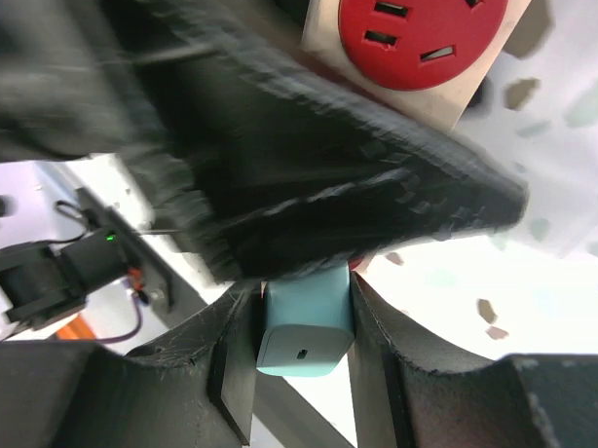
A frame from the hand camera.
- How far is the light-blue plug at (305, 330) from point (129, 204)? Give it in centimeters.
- About 37.4 cm, straight-line.
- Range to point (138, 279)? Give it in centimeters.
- Its depth is about 49.1 cm.
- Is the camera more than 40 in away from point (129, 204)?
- No
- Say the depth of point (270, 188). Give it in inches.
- Roughly 3.7 in from the viewpoint.
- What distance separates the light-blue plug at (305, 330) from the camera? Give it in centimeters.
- It's roughly 11.3 cm from the lens.
